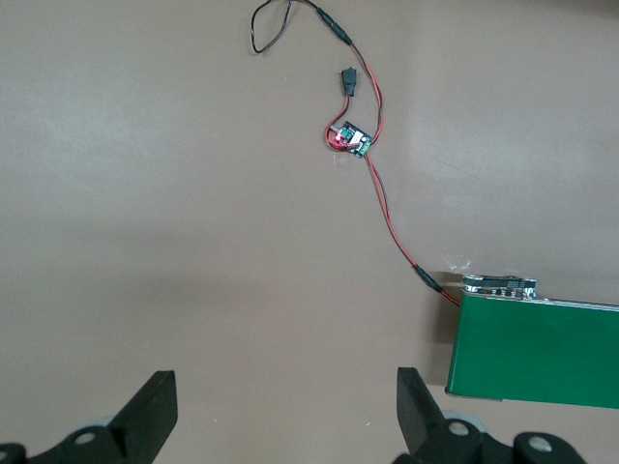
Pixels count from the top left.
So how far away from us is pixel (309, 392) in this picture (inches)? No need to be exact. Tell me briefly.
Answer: It's about 24 inches away.
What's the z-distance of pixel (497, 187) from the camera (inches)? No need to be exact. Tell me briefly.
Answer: Around 23 inches.
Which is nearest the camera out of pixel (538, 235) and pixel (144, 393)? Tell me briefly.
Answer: It's pixel (144, 393).
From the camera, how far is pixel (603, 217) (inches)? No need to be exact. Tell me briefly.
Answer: It's 23 inches away.
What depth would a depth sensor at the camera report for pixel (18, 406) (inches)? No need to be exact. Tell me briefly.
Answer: Maybe 24 inches.
